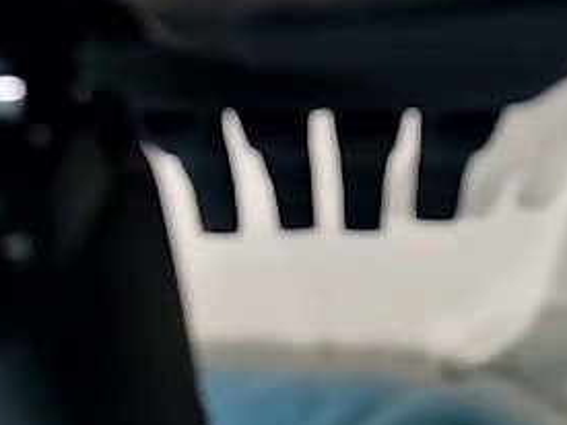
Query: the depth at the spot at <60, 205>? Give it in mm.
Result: 69
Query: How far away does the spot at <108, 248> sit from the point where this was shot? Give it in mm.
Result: 76
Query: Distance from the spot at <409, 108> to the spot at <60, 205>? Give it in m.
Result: 0.044
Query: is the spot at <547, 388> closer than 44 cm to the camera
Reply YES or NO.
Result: YES.
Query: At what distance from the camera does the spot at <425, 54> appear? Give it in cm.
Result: 6.7
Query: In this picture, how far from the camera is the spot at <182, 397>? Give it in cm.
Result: 9.2
